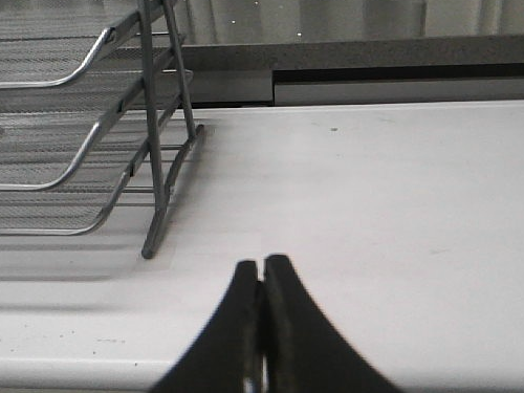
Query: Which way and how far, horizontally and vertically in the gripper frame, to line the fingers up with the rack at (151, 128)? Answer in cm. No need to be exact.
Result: left by 10 cm and down by 7 cm
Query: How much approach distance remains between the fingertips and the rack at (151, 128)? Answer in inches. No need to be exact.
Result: 14 in
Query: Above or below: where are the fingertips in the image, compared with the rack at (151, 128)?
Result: below
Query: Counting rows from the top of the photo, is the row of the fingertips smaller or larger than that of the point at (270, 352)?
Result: smaller
